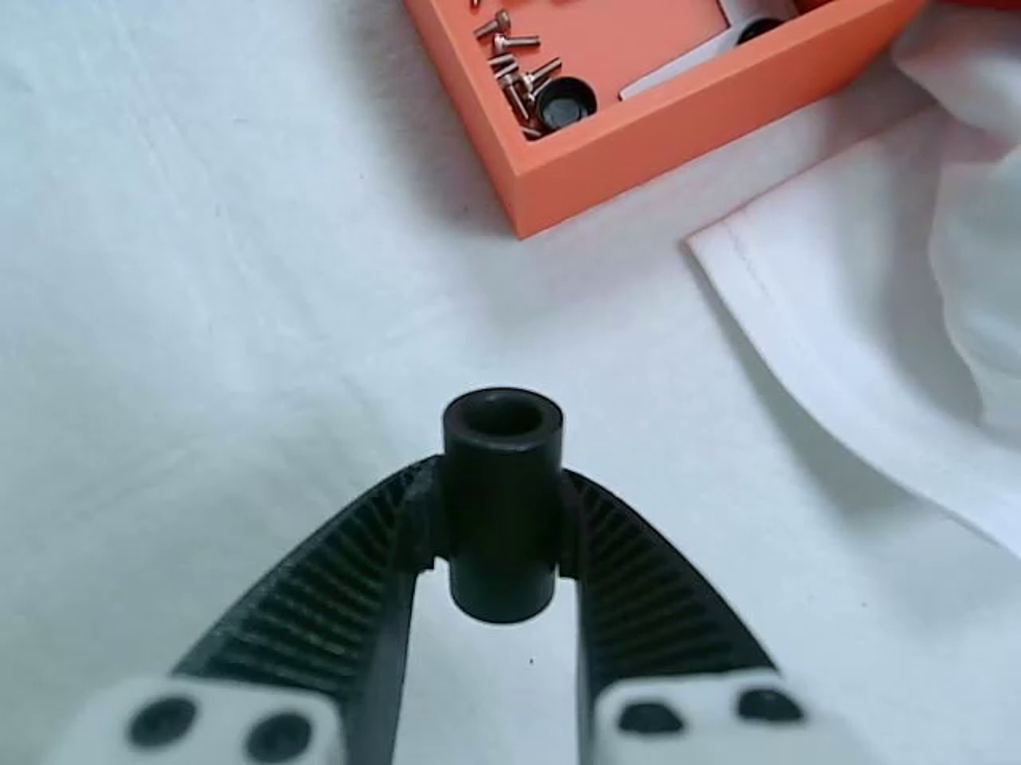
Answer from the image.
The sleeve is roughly 0.02 m across.
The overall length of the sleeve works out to 0.04 m.
